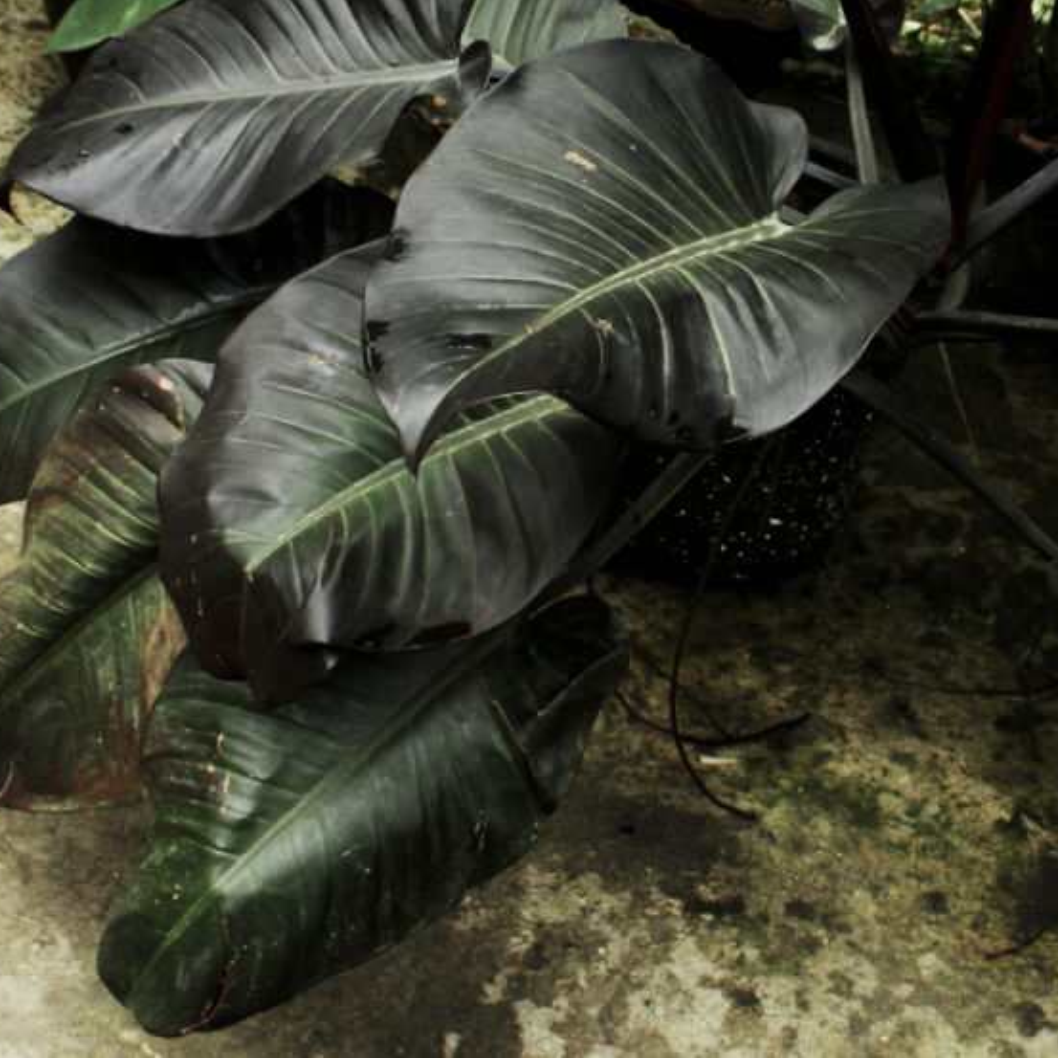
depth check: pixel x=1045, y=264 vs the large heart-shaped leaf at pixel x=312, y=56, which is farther Pixel x=1045, y=264
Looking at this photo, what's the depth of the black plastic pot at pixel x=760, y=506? 1.88 m
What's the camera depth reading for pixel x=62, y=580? 1.54 m
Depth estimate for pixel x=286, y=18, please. 1.70 m
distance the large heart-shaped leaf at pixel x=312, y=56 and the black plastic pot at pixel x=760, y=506 0.45 m
